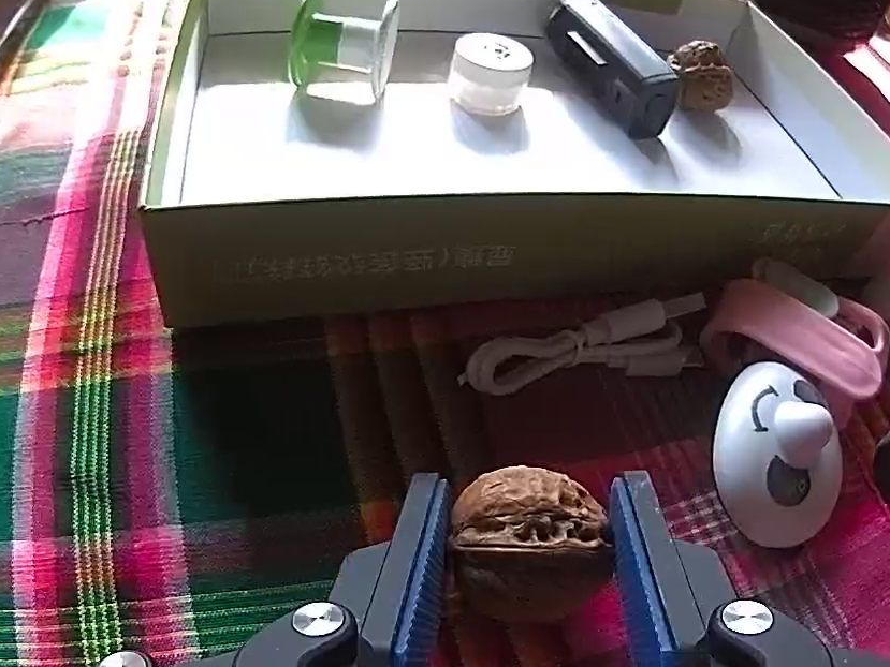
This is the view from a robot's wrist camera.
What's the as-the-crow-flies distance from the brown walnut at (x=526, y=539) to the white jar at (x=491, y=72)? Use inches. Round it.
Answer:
~6in
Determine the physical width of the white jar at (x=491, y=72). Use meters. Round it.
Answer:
~0.03m
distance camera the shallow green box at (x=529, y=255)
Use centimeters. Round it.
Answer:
~15cm
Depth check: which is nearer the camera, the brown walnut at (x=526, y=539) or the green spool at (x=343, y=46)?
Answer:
the brown walnut
